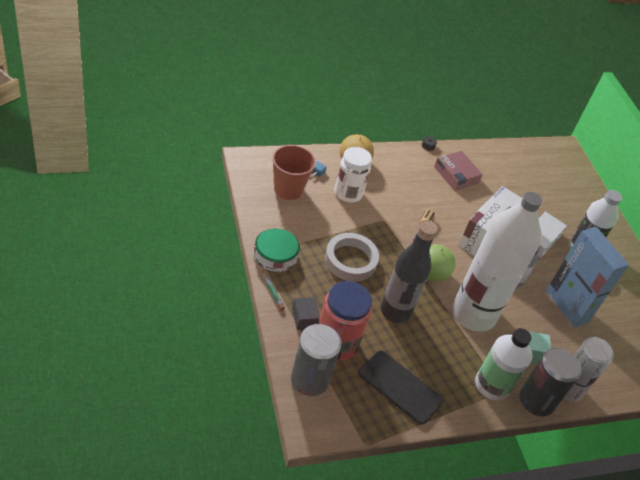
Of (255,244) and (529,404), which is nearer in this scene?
(529,404)

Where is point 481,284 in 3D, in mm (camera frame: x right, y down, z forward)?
(282, 78, 1417)

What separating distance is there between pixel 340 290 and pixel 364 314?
58mm

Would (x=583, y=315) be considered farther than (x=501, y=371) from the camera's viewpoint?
Yes

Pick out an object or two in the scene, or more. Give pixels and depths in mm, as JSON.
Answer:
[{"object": "cup", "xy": [294, 164], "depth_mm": 1658}, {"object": "can", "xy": [276, 249], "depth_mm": 1508}]

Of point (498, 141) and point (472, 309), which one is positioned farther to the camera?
point (498, 141)

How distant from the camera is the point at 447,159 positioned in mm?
1763

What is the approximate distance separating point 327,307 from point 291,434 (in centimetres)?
21.2

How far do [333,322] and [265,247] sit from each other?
245mm

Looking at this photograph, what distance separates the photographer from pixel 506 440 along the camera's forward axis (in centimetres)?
230.4

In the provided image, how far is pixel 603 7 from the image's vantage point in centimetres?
400.2

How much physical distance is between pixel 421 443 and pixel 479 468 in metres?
0.979

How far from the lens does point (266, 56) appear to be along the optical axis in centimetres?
330.1

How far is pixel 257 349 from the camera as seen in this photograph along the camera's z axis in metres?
2.370

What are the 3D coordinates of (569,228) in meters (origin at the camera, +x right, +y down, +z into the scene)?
(0.530, -0.024, 1.725)

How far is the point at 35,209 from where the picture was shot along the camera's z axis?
258.1 cm

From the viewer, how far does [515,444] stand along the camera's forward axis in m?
2.300

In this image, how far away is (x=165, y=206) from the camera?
267.8cm
